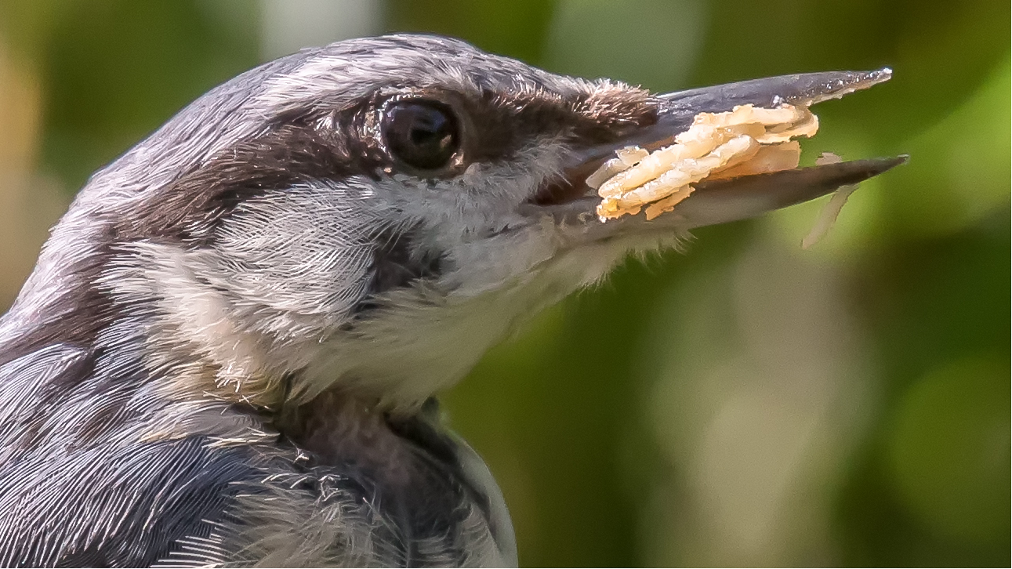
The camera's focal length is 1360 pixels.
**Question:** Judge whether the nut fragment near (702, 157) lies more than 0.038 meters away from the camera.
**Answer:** yes

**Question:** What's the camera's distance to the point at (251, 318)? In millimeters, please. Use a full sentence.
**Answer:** In this image, the depth of the point at (251, 318) is roughly 78 millimeters.

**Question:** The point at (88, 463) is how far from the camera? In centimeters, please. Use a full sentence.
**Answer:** The camera is separated from the point at (88, 463) by 7.5 centimeters.

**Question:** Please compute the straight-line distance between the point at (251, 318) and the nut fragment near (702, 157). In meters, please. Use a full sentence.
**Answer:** The Euclidean distance from the point at (251, 318) to the nut fragment near (702, 157) measures 0.028 meters.

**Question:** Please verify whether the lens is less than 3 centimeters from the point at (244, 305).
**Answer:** no

